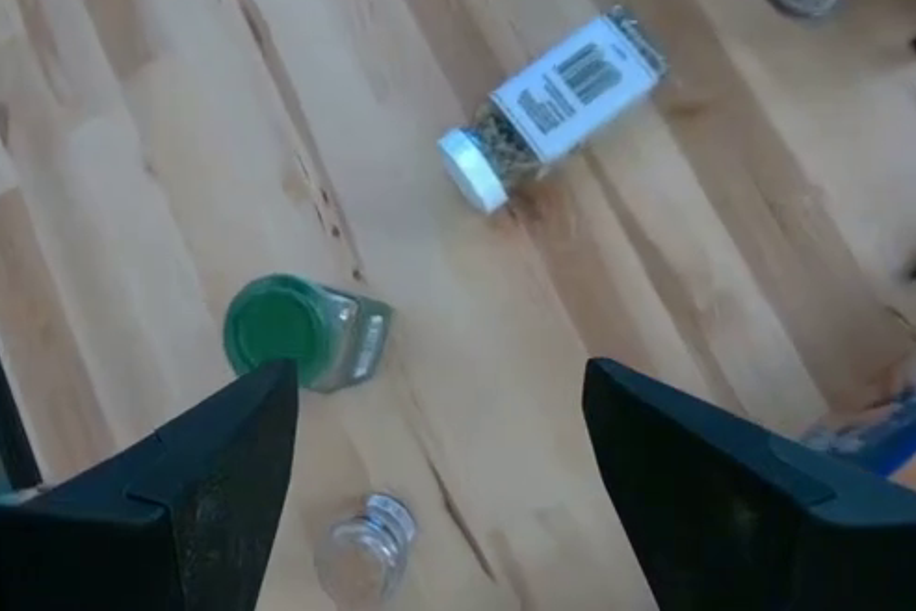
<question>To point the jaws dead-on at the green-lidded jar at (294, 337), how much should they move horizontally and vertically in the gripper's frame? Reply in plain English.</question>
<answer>The sideways and vertical offset from the gripper's axis to the green-lidded jar at (294, 337) is 46 mm to the left and 43 mm down.</answer>
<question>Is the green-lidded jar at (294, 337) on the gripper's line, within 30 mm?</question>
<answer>No</answer>
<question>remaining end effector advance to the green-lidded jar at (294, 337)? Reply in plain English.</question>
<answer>The axial distance from the jaws to the green-lidded jar at (294, 337) is 105 mm.</answer>
